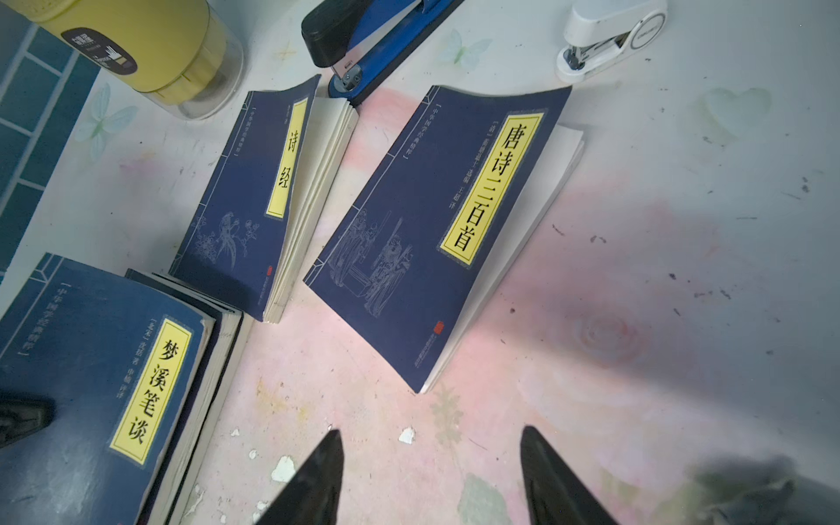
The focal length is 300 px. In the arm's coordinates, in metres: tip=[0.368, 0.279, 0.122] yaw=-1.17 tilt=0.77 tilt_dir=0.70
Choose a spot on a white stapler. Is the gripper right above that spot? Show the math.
White stapler: at (609, 36)
Going straight down, the gripper lands at: (466, 393)
Offset right in the image ~ 0.106 m
Offset up in the image ~ 0.215 m
Image right, in the arm's axes = (cos(yaw), sin(yaw)) = (cos(-1.17), sin(-1.17)) = (0.390, -0.921)
Image up, in the arm's axes = (-sin(yaw), cos(yaw)) = (0.921, 0.390)
Move = offset right * image right + offset up * image up = 0.106 * (0.390, -0.921) + 0.215 * (0.921, 0.390) = (0.239, -0.014) m
Goal = tip + move = (0.368, 0.279) + (0.239, -0.014) = (0.607, 0.265) m
Length of the move = sqrt(0.239**2 + (-0.014)**2) = 0.239 m
Lined up (within 0.02 m)? 0.239 >= 0.02, so no
